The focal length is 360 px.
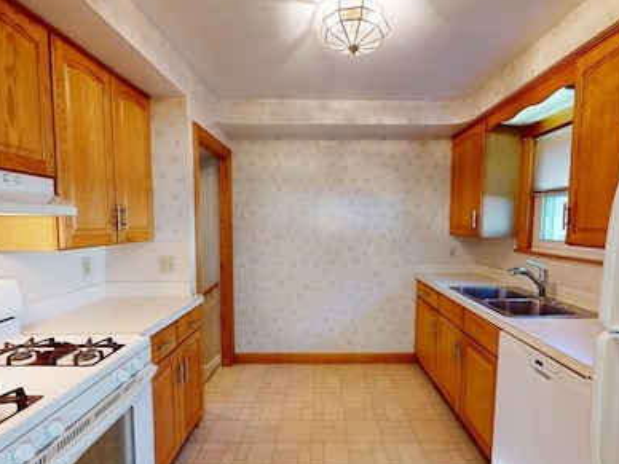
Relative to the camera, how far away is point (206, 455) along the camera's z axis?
6.95 feet

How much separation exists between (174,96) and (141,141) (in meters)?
0.37

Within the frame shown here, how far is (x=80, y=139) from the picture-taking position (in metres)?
1.74

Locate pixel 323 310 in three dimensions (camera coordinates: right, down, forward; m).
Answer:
(0.14, 0.77, 3.48)

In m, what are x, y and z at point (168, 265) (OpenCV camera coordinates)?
(-0.92, 0.23, 2.38)

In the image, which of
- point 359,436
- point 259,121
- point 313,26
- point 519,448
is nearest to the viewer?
point 519,448

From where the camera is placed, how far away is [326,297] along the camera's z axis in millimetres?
3486

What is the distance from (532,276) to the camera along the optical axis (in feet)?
7.28

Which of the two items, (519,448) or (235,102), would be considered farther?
(235,102)

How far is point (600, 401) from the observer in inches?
33.0

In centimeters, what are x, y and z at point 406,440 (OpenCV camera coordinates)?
(62, 134, 221)

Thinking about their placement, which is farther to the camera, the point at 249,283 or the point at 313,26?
the point at 249,283

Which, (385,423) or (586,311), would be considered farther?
(385,423)

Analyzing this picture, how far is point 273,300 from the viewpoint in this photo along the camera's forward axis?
11.5ft

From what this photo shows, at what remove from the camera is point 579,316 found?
1.82m

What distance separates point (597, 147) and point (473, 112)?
137cm

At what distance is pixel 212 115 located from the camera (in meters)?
2.91

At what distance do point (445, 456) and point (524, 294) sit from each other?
1203 millimetres

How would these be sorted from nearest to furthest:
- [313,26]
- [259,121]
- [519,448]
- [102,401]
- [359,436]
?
[102,401] < [519,448] < [313,26] < [359,436] < [259,121]

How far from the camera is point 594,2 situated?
1610 millimetres

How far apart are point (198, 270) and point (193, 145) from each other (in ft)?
2.81

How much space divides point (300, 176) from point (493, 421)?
2465 mm

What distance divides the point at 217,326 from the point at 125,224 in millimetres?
1735
